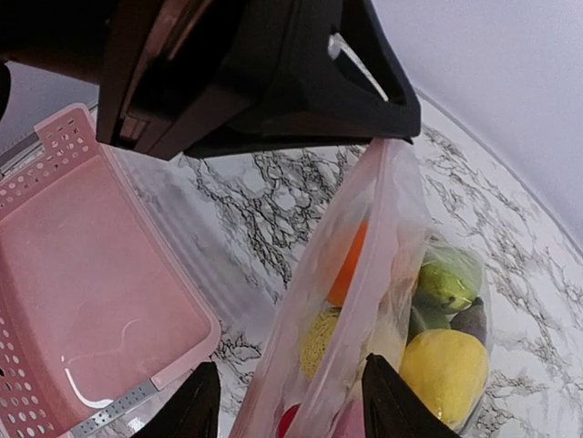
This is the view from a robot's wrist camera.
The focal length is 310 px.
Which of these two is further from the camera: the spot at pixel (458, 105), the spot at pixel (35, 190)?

The spot at pixel (458, 105).

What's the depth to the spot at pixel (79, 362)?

0.238 m.

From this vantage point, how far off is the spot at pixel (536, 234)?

0.397 m.

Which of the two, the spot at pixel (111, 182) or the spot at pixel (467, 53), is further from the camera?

The spot at pixel (467, 53).

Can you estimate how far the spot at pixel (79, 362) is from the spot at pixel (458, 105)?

0.666 m.

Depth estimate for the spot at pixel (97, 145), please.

0.330 m.

